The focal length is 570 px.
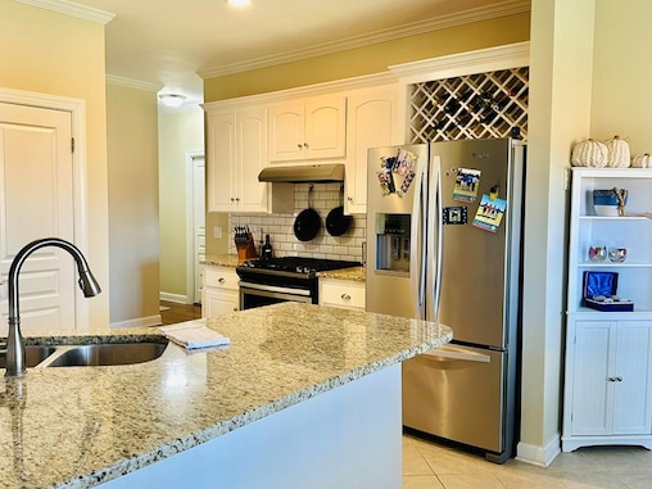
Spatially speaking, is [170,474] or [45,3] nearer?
[170,474]

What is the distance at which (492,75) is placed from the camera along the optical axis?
348 centimetres

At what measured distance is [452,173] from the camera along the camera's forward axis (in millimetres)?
3141

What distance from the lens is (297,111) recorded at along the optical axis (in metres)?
4.40

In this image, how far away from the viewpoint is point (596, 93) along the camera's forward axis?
3.39 meters

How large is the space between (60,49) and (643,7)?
3477 millimetres

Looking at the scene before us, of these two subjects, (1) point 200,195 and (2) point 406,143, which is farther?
(1) point 200,195

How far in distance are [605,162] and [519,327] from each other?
39.6 inches

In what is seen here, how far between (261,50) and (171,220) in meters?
3.50

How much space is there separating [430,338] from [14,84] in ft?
9.57

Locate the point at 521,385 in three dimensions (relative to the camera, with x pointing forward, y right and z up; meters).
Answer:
(3.13, 1.06, -0.77)

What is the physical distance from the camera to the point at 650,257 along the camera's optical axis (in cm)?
329

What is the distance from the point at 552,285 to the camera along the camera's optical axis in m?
3.07

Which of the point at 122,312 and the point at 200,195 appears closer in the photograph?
the point at 122,312

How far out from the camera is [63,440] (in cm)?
109

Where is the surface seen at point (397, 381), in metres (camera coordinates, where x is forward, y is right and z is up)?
(2.22, 0.28, -0.53)

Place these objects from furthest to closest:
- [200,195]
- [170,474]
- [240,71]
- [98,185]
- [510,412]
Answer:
[200,195] > [240,71] > [98,185] > [510,412] > [170,474]

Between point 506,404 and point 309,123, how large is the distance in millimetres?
2430

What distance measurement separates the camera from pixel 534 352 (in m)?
3.07

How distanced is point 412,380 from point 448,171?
1239 mm

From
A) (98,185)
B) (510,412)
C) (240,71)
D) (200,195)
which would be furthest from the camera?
(200,195)

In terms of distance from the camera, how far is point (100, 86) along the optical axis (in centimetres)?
377

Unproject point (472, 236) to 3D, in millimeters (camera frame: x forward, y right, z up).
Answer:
(3092, 790, 42)
